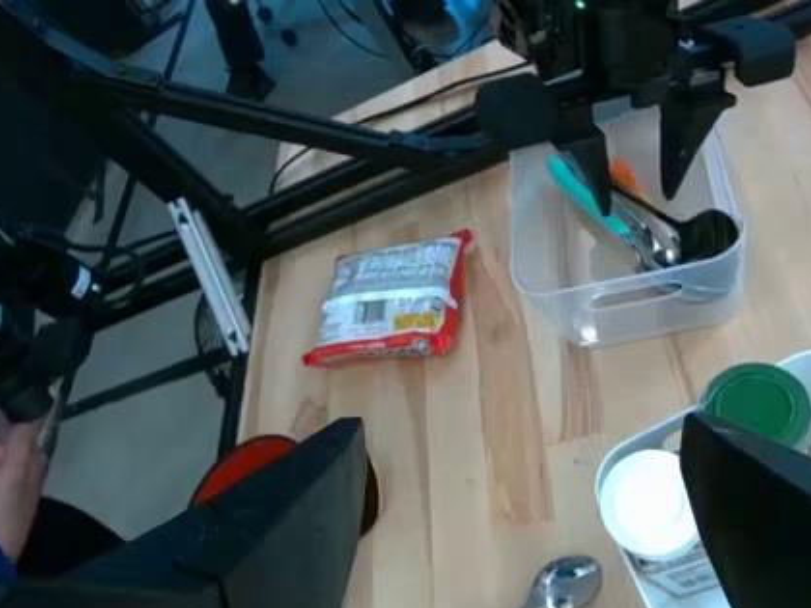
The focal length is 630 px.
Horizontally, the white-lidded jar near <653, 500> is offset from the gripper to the right.
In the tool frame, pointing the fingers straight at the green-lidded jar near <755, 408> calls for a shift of 0.105 m to the right and 0.061 m down.
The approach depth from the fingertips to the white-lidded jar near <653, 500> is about 0.124 m.
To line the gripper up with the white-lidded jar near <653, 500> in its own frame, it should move 0.062 m to the right and 0.097 m down.
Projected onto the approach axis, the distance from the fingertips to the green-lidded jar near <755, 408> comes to 0.139 m.
